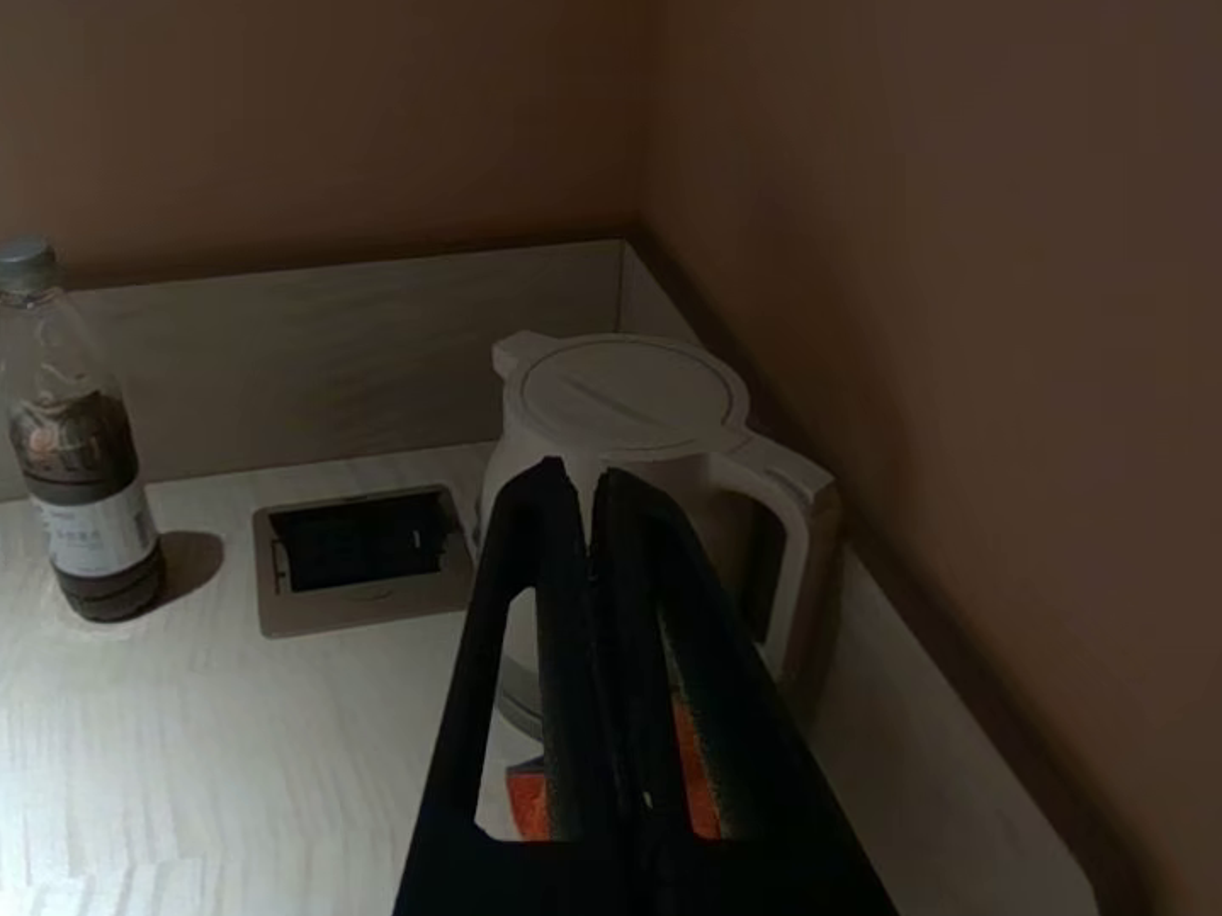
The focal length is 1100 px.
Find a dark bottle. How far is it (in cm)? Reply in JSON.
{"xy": [68, 425], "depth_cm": 58.7}
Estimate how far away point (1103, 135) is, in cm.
33.0
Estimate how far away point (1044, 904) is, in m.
0.384
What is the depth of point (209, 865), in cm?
54.1
